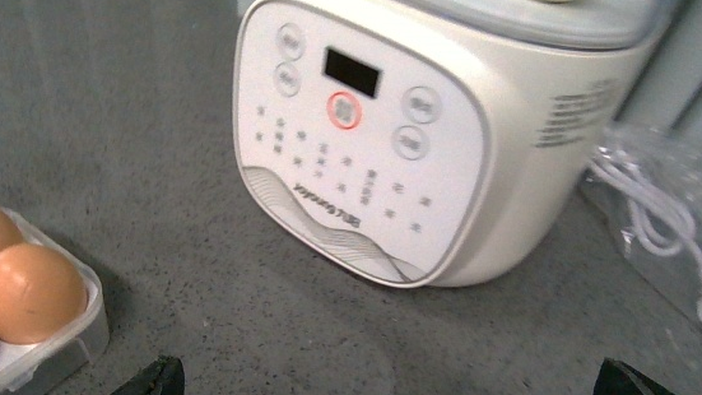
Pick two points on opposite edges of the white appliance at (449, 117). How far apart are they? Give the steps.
Real size ≈ 19.5 cm
Opposite edges: (233, 117), (609, 117)
Size in the image = 609 - 233 = 376 px
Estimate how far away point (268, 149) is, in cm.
28.5
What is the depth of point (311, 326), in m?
0.288
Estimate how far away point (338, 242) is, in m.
0.288
